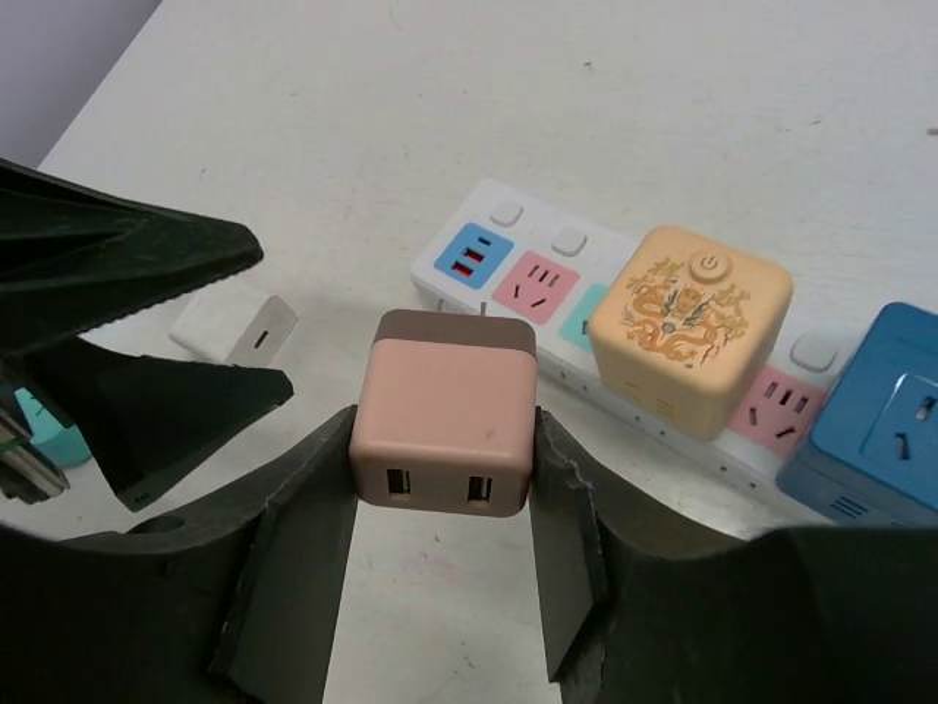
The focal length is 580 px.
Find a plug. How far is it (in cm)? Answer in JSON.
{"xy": [444, 418], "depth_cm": 12.6}
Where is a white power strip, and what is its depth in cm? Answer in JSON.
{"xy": [503, 223], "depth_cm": 31.8}
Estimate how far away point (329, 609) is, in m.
0.113
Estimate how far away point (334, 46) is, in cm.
49.7
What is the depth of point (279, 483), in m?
0.095
